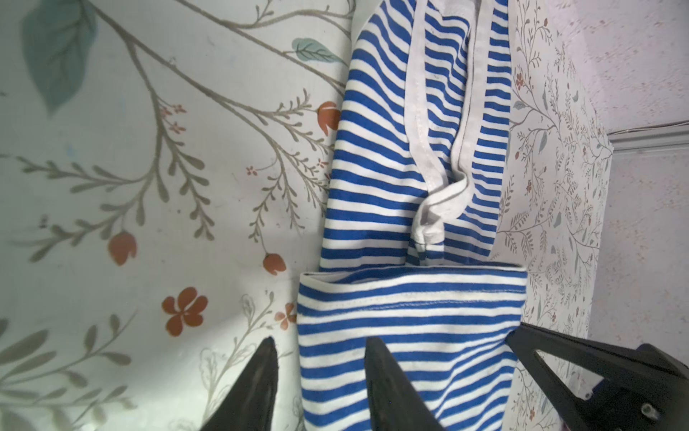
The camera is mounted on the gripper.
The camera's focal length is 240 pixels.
Since the floral table cover at [170, 115] won't move, the striped cloth at [422, 141] must go to the left in the image to meet it.
the depth move for the striped cloth at [422, 141] to reach the floral table cover at [170, 115], relative to the camera, is closer
